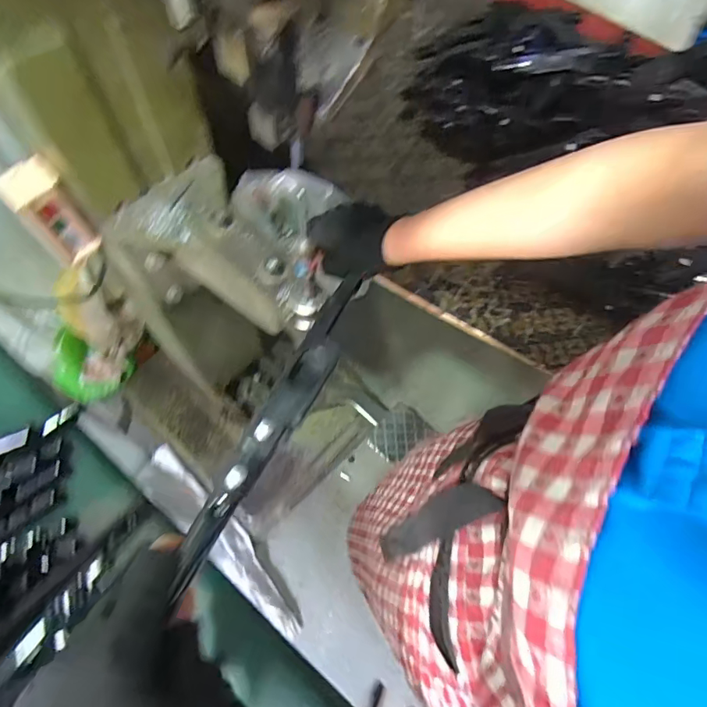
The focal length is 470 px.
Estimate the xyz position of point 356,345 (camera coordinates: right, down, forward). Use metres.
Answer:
(0.008, -0.023, 1.335)

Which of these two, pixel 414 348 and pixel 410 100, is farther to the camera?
pixel 414 348

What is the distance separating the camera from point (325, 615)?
1102 millimetres

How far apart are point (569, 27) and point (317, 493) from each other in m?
1.07

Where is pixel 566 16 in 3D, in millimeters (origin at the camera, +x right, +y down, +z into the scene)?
(350, -553, 773)

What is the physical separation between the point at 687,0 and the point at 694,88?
1.994 ft

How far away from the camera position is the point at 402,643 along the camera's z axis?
443 mm

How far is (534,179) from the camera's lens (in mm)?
369

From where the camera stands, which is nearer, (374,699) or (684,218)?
(684,218)

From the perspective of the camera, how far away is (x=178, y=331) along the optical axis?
0.79 metres

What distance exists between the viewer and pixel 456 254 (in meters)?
0.44

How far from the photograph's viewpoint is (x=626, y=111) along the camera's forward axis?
645mm

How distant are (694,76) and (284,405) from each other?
2.481 feet

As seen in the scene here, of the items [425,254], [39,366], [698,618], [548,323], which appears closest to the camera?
[698,618]

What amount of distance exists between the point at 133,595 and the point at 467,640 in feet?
0.70

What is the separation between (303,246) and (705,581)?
30.9 cm

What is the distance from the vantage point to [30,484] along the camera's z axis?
16.75 inches

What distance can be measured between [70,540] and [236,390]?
659 millimetres

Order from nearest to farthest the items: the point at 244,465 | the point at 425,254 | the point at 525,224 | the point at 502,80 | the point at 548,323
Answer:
the point at 244,465
the point at 525,224
the point at 425,254
the point at 548,323
the point at 502,80

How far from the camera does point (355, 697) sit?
102.5 centimetres

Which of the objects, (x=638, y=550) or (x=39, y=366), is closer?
(x=638, y=550)

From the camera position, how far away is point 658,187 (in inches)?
11.58

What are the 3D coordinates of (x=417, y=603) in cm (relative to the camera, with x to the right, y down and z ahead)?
(5.8, 22.5, 42.2)
